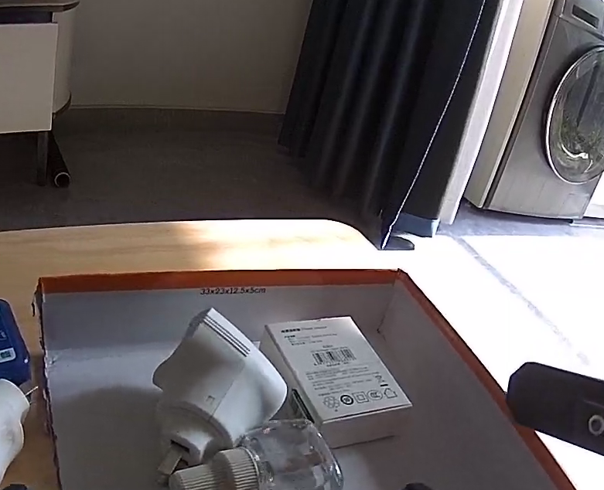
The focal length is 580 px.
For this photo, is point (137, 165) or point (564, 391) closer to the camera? Point (564, 391)
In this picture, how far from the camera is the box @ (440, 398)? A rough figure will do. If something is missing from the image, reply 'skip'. 1 ft
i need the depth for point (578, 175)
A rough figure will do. 6 ft
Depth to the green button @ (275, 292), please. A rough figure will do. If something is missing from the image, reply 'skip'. skip
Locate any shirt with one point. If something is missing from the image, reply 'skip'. skip
